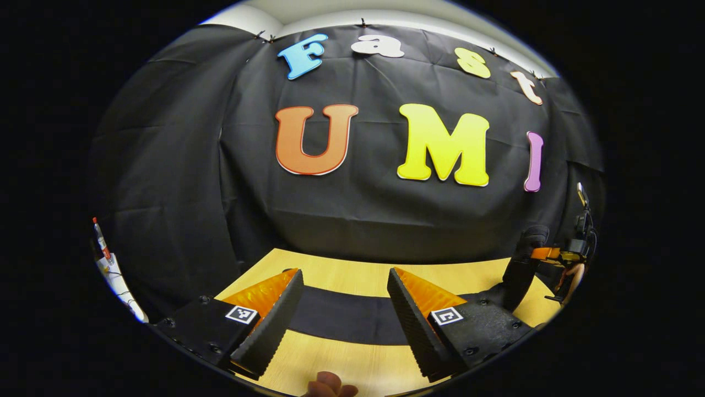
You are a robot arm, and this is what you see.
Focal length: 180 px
<question>how far is the surface at (351, 86) from the surface at (216, 261) in real life
I need it in cm. Reply in plain English.</question>
<answer>roughly 101 cm</answer>
<question>Depth estimate for the surface at (475, 275), please. I need it in cm. Reply in plain English.</question>
<answer>Its depth is about 47 cm.</answer>
<question>Tell me the distance between the surface at (384, 179) and the surface at (272, 264). I need it in cm. Reply in plain English.</question>
<answer>47 cm</answer>
<question>How far does the surface at (384, 179) lie from the point of view of this shot (cm)? Reply in plain English.</question>
<answer>52 cm, roughly.</answer>
